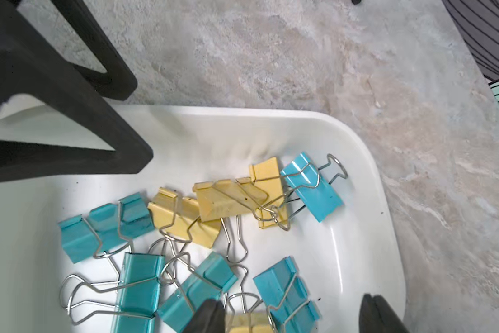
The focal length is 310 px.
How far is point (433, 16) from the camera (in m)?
0.49
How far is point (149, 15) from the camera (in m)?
0.30
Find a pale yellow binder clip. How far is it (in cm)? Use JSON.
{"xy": [177, 219], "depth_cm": 22.0}
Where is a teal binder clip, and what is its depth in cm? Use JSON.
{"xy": [282, 290], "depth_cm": 23.1}
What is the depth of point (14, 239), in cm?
17.3
